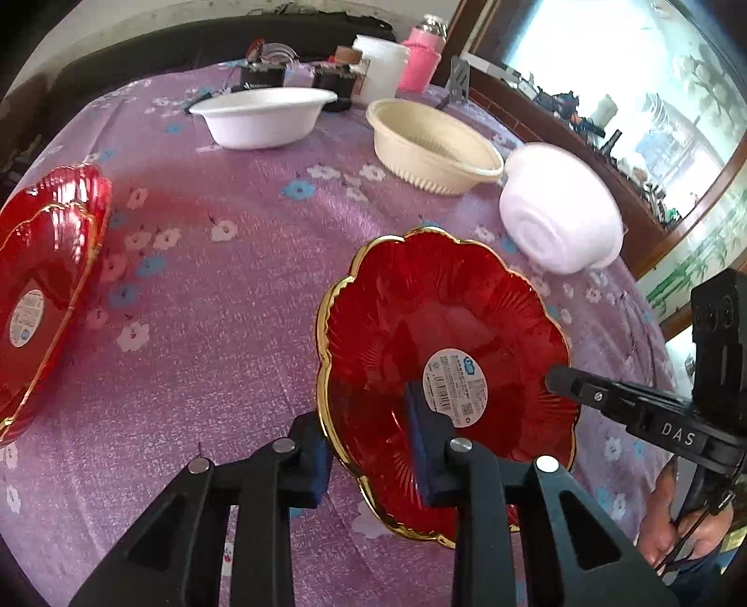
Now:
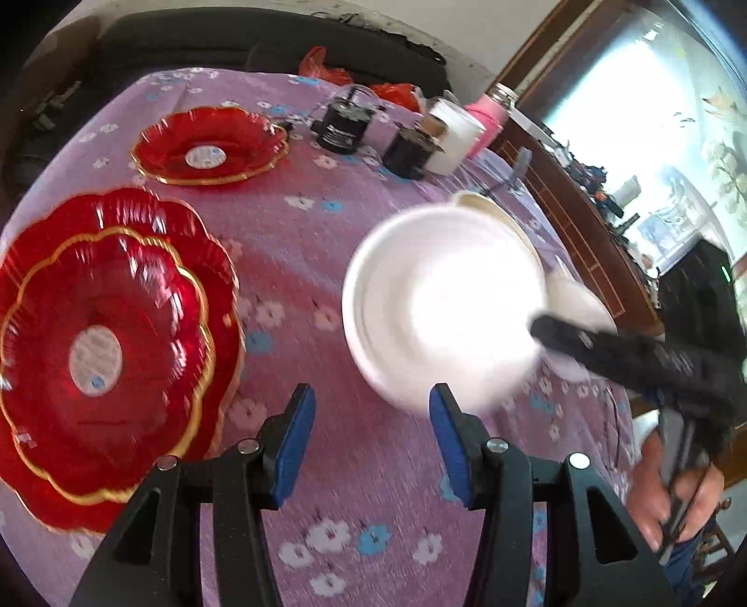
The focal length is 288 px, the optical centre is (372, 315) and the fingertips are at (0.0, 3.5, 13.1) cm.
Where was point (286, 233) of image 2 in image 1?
[192, 172]
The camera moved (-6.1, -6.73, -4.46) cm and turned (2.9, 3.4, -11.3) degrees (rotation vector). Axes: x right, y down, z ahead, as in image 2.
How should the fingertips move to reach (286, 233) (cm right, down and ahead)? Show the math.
In image 1: (192, 172)
Lens distortion: too large to triangulate
Depth: about 22.1 cm
Right of the camera: about -7.1 cm
Down from the camera: about -6.6 cm
Offset = (right, down, depth) - fingertips = (-7.1, -6.6, 22.1) - (0.0, 3.5, 13.1) = (-7.1, -10.1, 9.0) cm
Between the fingers? no
